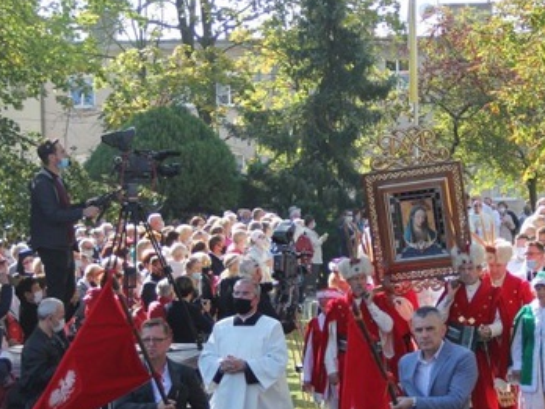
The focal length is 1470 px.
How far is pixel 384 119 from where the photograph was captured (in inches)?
1657

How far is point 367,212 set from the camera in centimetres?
1412

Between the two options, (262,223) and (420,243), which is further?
(262,223)

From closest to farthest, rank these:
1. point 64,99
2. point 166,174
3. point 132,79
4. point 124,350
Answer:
point 124,350, point 166,174, point 64,99, point 132,79

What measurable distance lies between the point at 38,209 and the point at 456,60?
3524 centimetres

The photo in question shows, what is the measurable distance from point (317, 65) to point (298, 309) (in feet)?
57.2

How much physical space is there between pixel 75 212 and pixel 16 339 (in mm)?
1751

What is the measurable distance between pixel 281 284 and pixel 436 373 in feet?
42.0

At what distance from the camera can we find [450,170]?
1411cm

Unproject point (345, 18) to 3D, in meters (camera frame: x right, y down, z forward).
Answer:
(1.92, -4.90, 38.97)

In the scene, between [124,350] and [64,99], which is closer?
[124,350]

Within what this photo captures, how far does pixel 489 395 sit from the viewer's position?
15.0m

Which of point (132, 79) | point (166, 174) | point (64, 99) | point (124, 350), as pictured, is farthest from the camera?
point (132, 79)

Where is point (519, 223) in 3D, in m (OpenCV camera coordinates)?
(6.73, 0.51, 40.08)

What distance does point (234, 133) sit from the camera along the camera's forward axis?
41658mm

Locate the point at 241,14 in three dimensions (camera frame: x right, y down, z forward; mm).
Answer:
(-929, -5784, 45359)

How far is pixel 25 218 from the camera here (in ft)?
57.9

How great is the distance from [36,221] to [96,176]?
17.6 metres

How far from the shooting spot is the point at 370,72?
40.0 metres

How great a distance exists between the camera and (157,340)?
10.7 metres

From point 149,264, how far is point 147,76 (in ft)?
86.3

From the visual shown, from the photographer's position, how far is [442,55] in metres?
49.6
